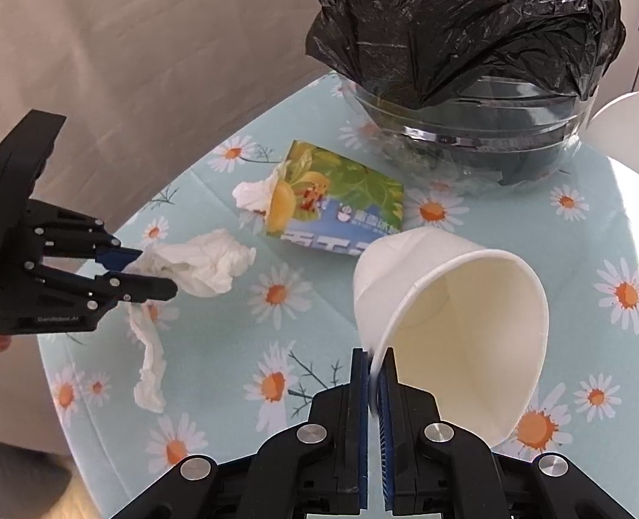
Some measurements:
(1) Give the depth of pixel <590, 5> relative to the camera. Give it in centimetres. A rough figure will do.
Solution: Around 12 cm.
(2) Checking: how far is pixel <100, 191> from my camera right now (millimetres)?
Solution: Around 562 mm.
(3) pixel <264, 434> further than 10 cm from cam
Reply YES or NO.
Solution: YES.
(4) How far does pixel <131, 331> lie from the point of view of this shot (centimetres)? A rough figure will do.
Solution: Around 32 cm.
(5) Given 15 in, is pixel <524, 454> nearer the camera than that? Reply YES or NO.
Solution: YES.
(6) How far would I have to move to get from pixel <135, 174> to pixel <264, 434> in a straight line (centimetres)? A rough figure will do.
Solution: Around 53 cm.
